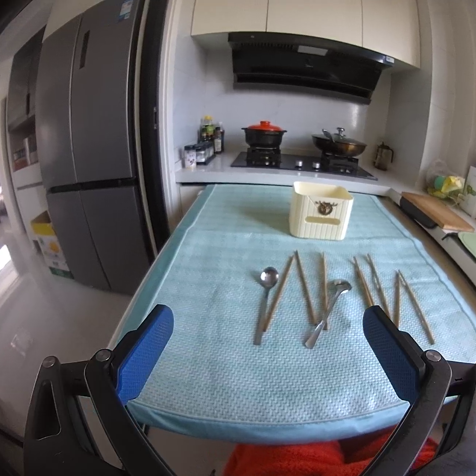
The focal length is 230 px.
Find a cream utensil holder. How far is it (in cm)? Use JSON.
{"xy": [320, 209], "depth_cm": 57.9}
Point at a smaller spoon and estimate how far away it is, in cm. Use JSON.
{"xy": [342, 286], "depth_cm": 45.5}
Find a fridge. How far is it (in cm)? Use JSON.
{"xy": [99, 177], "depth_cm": 88.8}
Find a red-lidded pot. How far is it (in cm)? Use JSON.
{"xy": [265, 134], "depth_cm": 109.0}
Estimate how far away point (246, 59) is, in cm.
97.5
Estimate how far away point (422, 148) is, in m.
0.952
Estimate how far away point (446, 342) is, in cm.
31.6
